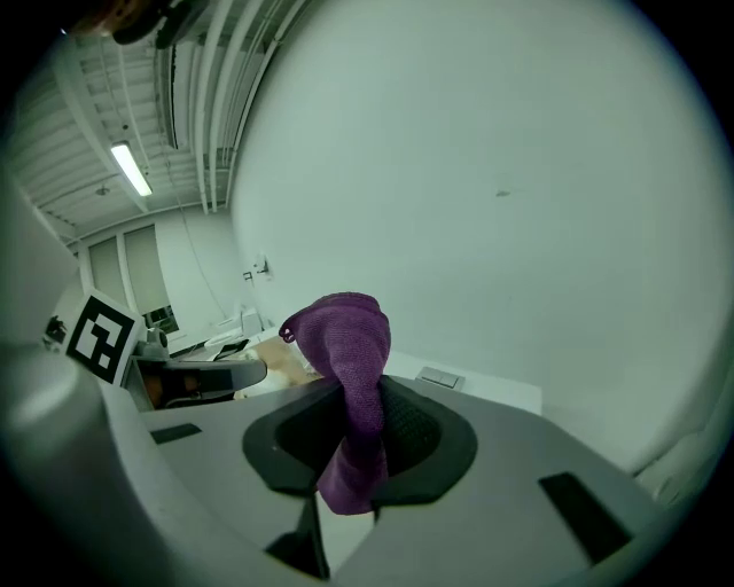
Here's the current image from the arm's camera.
(1) Depth comparison between point (496, 245) and the purple cloth @ (351, 368): which is farther?
Solution: point (496, 245)
(2) Depth comparison between point (383, 406) and point (492, 165): which is farther?
Solution: point (492, 165)
(3) Depth comparison between point (247, 310) and point (283, 227): which is farther?
Solution: point (247, 310)
(4) Depth comparison between point (325, 265) and point (212, 294): which is farther?
Solution: point (212, 294)
(5) What's the distance between point (283, 227) and point (247, 310)? Give it in cm. No need to be exact.
Solution: 145 centimeters
(6) How far is the purple cloth @ (351, 368) away from point (325, 265)? Give it in cm. No need to be exact.
Solution: 71 centimeters
